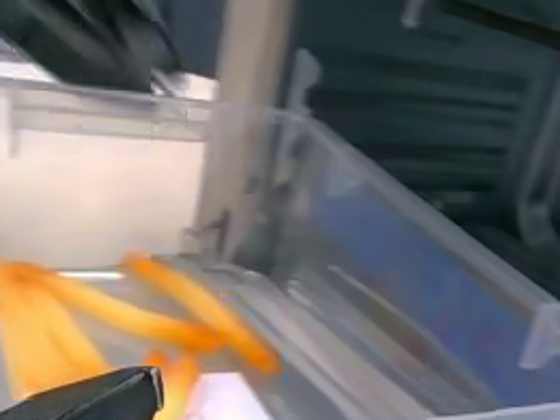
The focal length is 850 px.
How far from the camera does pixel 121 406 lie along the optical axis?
0.09 metres

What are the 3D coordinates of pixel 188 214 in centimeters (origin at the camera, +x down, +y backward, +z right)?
(0.2, -34.8, -3.5)

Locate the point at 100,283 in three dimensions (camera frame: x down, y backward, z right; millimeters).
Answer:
(27, -320, -64)

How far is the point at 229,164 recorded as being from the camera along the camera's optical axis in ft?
1.14

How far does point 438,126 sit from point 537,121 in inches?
3.49

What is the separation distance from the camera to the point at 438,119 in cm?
41.1

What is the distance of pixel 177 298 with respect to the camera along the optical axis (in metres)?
0.31

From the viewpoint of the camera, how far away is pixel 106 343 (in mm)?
273

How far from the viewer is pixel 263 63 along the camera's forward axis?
335mm

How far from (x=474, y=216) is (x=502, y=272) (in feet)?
0.71

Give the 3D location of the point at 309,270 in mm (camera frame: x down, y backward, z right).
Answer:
(25, -352, 12)

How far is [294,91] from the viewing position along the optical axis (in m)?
0.35

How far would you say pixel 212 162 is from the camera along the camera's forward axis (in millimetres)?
344

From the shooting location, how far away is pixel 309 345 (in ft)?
1.01
